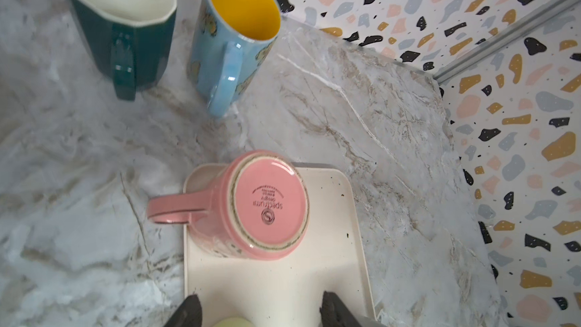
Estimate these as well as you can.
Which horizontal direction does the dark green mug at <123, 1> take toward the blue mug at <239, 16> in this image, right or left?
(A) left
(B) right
(B) right

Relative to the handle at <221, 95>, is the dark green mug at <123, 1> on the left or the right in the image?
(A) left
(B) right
(A) left

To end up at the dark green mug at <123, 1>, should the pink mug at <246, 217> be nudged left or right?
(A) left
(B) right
(A) left

